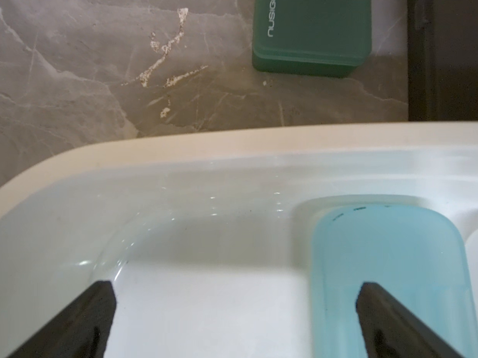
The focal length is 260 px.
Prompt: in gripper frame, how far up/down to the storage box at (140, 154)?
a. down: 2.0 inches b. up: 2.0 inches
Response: b.

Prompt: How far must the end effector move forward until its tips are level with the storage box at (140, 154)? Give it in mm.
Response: 10 millimeters

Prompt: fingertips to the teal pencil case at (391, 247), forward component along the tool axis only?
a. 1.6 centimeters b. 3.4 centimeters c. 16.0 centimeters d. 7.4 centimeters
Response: b.

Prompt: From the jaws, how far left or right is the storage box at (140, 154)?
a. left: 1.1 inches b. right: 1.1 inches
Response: a.

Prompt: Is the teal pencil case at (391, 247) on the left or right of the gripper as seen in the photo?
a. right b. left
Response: a.

